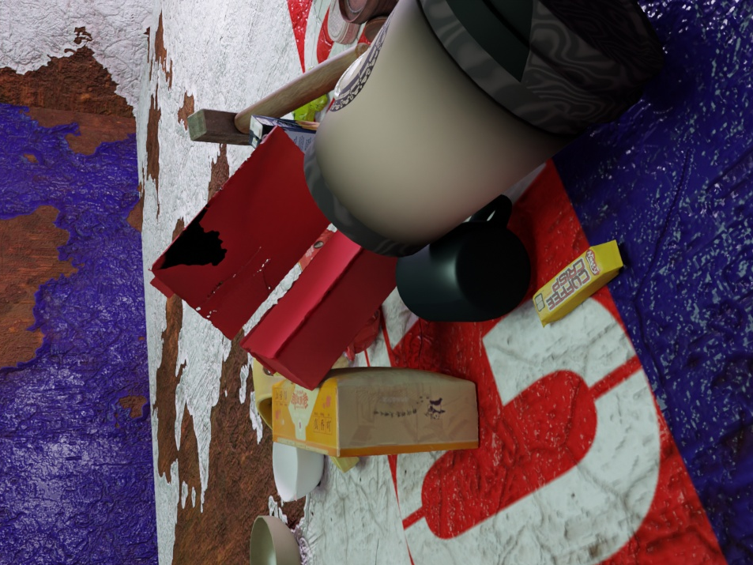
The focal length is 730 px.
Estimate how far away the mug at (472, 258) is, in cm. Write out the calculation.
Edge pixels: (411, 311), (522, 242)
True size ≈ 11.4 cm
Size in the image = sqrt((522 - 411)^2 + (311 - 242)^2) = 131 px
Distance = focal length * true size / size in the image = 730 * 11.4 / 131 = 63.5 cm
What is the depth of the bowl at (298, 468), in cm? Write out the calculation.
Edge pixels: (286, 445), (286, 502)
True size ≈ 8.3 cm
Size in the image = 502 - 445 = 57 px
Distance = focal length * true size / size in the image = 730 * 8.3 / 57 = 106.3 cm
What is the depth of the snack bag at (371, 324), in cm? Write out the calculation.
Edge pixels: (316, 241), (369, 347)
True size ≈ 14.8 cm
Size in the image = sqrt((369 - 316)^2 + (347 - 241)^2) = 119 px
Distance = focal length * true size / size in the image = 730 * 14.8 / 119 = 90.8 cm
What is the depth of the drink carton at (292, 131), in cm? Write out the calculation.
Edge pixels: (249, 129), (314, 137)
True size ≈ 8.7 cm
Size in the image = sqrt((314 - 249)^2 + (137 - 129)^2) = 65 px
Distance = focal length * true size / size in the image = 730 * 8.7 / 65 = 97.7 cm
